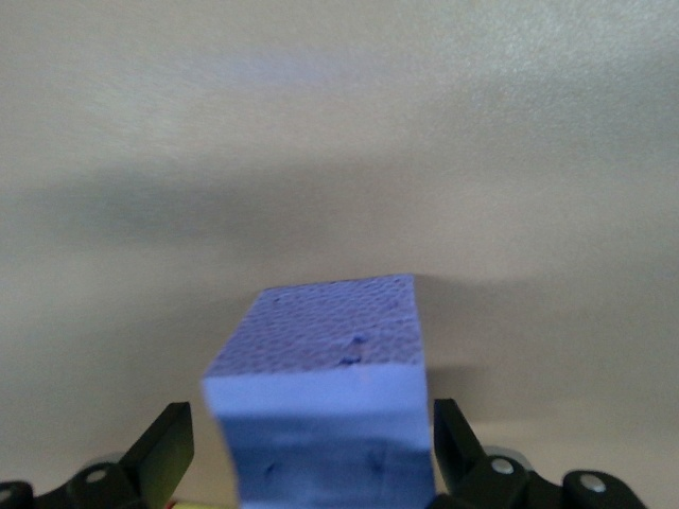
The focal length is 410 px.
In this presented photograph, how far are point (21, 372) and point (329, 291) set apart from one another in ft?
0.505

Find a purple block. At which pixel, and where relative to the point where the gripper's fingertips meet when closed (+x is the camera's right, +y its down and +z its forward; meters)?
(324, 398), offset (0.006, -0.021, -0.053)

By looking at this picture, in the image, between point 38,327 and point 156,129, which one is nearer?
point 156,129

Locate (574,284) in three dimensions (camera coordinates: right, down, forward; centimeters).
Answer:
(8.5, 1.0, 14.9)

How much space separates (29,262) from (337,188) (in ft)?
0.437

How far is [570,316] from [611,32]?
0.095 m

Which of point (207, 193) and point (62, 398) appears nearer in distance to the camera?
point (207, 193)

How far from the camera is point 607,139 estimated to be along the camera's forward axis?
132 mm

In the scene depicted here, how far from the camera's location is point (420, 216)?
0.147 meters

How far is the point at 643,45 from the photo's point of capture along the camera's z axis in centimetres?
12.3

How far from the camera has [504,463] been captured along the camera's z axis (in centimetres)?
10.3

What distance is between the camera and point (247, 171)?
0.482 ft

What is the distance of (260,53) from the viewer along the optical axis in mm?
134

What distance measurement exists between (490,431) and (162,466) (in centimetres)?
12.8

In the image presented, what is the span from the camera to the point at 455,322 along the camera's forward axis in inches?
6.25

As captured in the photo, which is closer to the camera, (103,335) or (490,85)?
(490,85)

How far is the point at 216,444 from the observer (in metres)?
0.188

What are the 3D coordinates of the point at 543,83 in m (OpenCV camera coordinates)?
(0.064, -0.055, 0.129)
